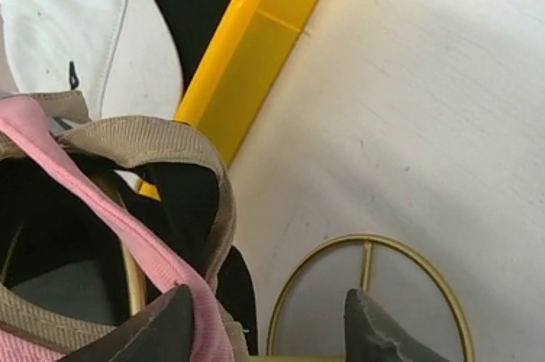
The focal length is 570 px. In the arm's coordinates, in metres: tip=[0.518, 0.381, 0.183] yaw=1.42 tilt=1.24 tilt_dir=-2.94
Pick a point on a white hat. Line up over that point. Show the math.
White hat: at (77, 5)
Where the gripper would land: (518, 326)
Gap right in the picture ≈ -0.256 m
Gap up in the picture ≈ 0.231 m
Picture right, in the arm's axes = (cos(yaw), sin(yaw)) = (cos(1.42), sin(1.42)) = (0.150, 0.989)
Picture up, in the arm's axes = (-sin(yaw), cos(yaw)) = (-0.989, 0.150)
Move = gap right · picture right + gap up · picture up = -0.256 · (0.150, 0.989) + 0.231 · (-0.989, 0.150) = (-0.267, -0.219) m
Goal = tip + move = (0.518, 0.381) + (-0.267, -0.219) = (0.251, 0.162) m
Distance to move = √((-0.267)² + (-0.219)²) = 0.345 m
Lined up before moving (within 0.02 m)? 0.345 ≥ 0.02, so no
